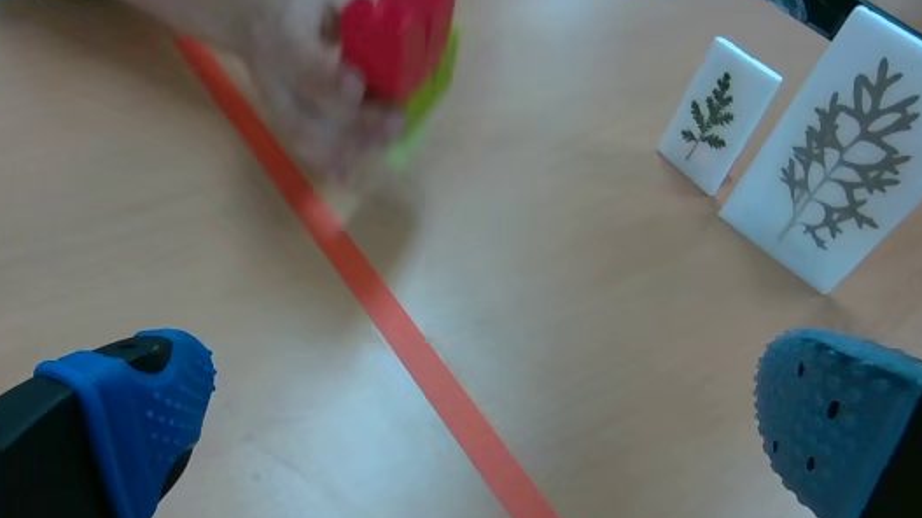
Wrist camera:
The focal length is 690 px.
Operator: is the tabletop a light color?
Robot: yes, it's a pale wood tone.
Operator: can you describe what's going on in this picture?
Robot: a light wood-toned surface has a strip of red tape running diagonally across it, with two white rectangular pieces showing leaf designs on the right. blue-covered gripper fingers show at the lower left and right. near the top there's a blurry hand by something red and bright green.
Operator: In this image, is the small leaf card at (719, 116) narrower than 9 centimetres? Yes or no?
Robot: yes
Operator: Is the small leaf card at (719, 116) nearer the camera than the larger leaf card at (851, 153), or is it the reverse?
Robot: larger leaf card
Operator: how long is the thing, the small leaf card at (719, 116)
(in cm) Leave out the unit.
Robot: 9
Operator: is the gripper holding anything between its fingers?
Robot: no, there's nothing gripped between them.
